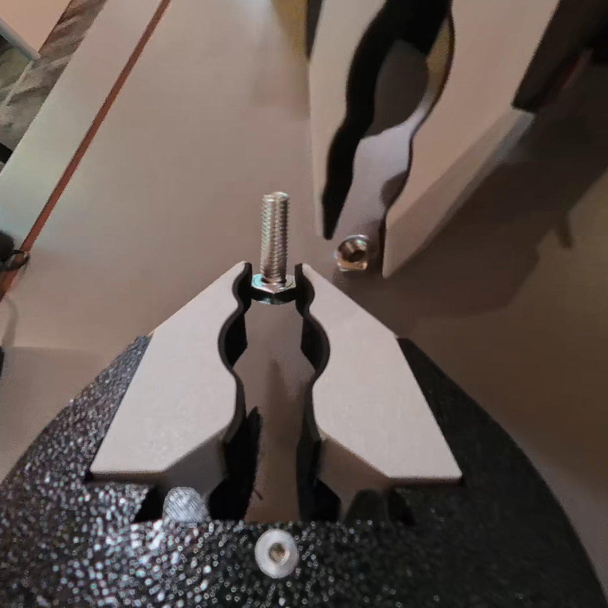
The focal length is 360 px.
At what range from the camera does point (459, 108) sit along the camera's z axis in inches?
3.99

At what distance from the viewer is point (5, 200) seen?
1.183ft

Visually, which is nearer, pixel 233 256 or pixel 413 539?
pixel 413 539

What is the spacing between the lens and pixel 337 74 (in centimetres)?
12.3

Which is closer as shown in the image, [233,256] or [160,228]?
[233,256]

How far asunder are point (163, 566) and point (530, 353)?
121mm

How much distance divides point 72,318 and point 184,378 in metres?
0.201

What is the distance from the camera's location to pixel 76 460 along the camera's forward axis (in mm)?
62

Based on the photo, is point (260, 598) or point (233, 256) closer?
point (260, 598)

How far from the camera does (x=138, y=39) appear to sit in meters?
0.371

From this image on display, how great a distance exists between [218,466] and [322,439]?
2.1 cm

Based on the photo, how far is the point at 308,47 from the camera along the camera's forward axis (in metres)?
0.128

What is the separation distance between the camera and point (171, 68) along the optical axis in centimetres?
31.2

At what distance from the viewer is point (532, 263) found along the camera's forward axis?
5.29 inches

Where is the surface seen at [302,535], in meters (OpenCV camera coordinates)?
(-0.001, 0.033, 0.052)

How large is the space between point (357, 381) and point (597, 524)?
0.079 metres

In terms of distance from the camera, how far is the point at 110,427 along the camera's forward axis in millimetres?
68

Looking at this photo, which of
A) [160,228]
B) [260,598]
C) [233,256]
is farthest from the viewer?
[160,228]

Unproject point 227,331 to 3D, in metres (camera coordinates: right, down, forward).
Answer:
(-0.022, 0.008, 0.096)

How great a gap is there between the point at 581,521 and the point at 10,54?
522.8cm

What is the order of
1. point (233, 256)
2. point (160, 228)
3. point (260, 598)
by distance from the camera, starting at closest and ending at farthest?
point (260, 598), point (233, 256), point (160, 228)

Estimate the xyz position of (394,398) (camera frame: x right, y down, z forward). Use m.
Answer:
(0.019, 0.021, 0.080)

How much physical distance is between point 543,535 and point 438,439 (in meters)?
0.020
